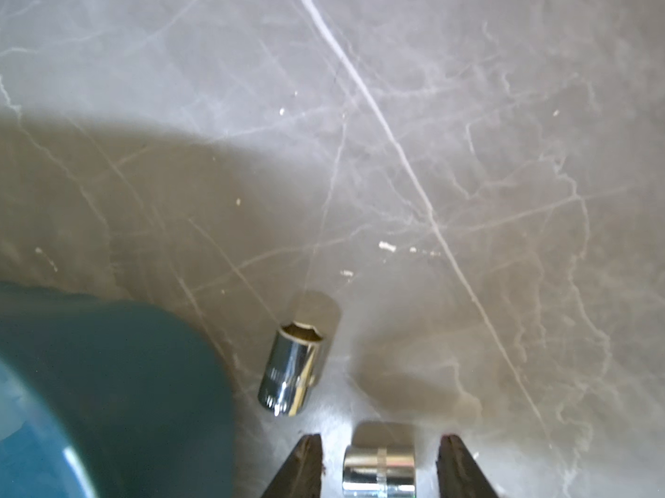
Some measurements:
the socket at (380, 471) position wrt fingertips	right 3 mm, down 24 mm, forward 10 mm
